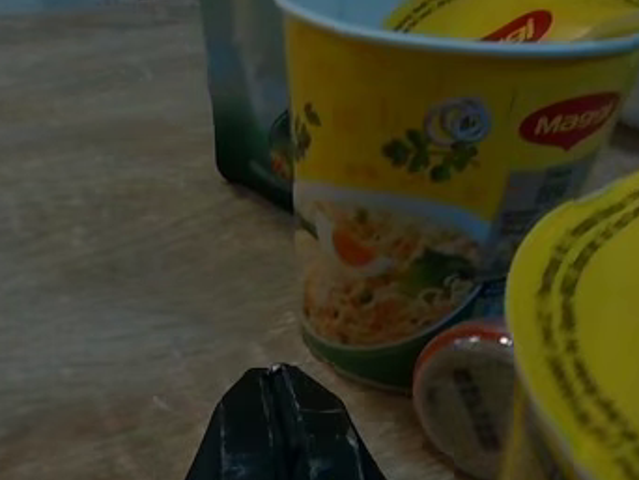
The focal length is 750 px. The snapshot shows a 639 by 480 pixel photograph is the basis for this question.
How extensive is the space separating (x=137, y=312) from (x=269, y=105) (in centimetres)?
10.3

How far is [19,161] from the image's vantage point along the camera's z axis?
0.351 metres

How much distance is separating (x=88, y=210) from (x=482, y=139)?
0.631 feet

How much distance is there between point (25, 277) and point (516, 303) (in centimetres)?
23.4

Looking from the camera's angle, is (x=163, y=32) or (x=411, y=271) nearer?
(x=411, y=271)

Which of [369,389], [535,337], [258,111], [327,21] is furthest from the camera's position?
[258,111]

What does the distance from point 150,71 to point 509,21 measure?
0.967ft

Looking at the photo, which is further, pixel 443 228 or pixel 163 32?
pixel 163 32

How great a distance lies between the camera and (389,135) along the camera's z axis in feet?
0.605

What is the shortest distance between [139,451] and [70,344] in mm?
55

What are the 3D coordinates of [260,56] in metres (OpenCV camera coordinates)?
(-0.023, -0.072, 0.296)

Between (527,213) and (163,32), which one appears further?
(163,32)

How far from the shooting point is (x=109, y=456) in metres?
0.198

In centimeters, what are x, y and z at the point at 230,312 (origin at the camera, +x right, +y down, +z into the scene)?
(-3.1, 2.6, 25.9)

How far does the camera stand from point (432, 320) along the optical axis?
0.696 feet

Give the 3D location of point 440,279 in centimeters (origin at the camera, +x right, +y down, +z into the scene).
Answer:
(3.2, 1.1, 20.4)

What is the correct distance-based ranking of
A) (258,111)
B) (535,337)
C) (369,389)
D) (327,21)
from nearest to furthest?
(535,337), (327,21), (369,389), (258,111)

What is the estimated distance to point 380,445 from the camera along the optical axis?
211 mm

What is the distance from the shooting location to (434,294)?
0.207 metres

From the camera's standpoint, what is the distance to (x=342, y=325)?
0.735 ft

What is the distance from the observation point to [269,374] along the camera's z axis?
0.102 m

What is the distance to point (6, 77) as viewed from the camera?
1.479 feet
